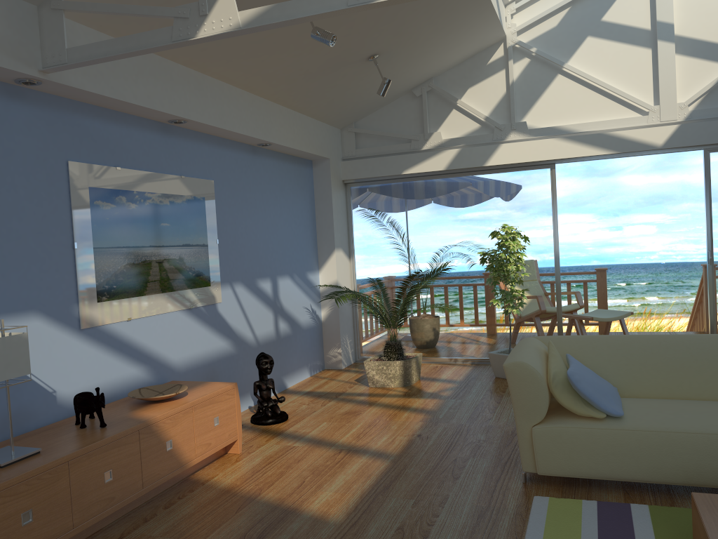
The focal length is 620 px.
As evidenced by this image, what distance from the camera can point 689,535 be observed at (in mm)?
2575

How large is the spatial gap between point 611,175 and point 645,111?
6.58 m

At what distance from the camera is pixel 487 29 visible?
575 cm

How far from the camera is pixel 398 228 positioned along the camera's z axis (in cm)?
666

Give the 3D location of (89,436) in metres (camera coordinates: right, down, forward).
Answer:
(-1.28, 0.79, 2.96)

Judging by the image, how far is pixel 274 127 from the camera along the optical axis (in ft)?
17.5

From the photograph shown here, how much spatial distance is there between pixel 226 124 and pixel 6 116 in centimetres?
174

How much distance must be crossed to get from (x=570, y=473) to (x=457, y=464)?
2.26 ft

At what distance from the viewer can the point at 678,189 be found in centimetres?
1152

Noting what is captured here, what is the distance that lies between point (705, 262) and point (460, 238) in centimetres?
725

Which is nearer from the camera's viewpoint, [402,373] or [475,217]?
[402,373]

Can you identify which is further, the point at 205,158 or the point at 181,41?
the point at 205,158

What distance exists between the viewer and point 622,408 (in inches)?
125

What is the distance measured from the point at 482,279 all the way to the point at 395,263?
0.94 metres

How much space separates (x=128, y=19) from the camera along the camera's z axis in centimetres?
344

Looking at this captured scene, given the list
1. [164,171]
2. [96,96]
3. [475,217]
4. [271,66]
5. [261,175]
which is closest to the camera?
[96,96]

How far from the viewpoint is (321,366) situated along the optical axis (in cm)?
651

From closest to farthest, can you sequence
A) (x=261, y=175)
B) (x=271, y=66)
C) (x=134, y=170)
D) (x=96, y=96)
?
(x=96, y=96), (x=134, y=170), (x=271, y=66), (x=261, y=175)

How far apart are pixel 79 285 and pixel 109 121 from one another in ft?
3.38

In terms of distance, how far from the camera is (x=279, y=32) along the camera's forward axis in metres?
4.25

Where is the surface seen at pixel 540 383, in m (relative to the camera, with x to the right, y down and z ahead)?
(0.93, 0.58, 3.17)

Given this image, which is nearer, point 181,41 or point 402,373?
point 181,41

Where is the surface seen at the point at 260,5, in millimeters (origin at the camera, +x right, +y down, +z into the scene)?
(-609, -1628, 3844)
